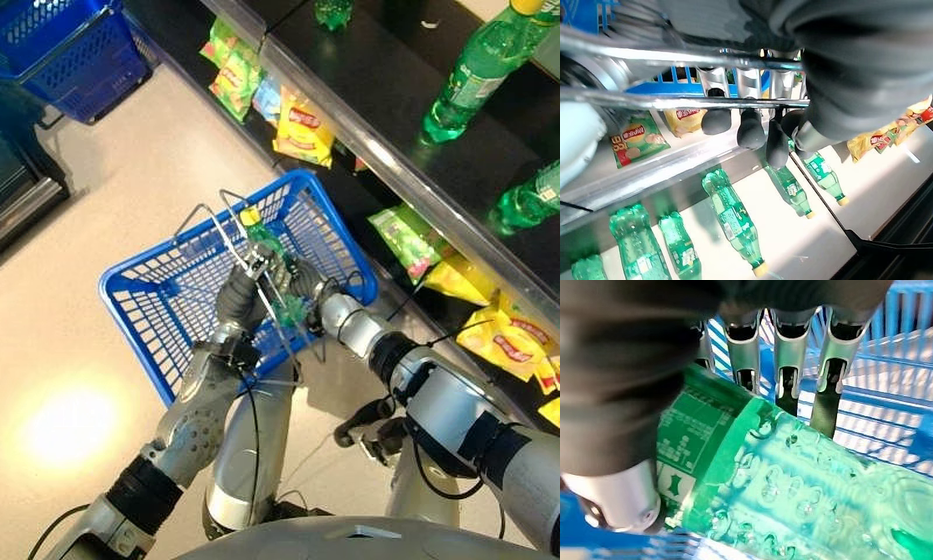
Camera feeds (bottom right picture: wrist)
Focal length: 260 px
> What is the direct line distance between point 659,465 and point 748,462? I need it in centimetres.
about 3.4 cm
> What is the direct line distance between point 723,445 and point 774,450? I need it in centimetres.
about 2.0 cm
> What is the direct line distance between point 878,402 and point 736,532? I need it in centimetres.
about 26.4 cm
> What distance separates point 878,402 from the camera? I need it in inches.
about 12.0 in
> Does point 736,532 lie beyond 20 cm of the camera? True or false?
false
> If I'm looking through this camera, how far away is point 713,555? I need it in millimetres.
about 302 mm
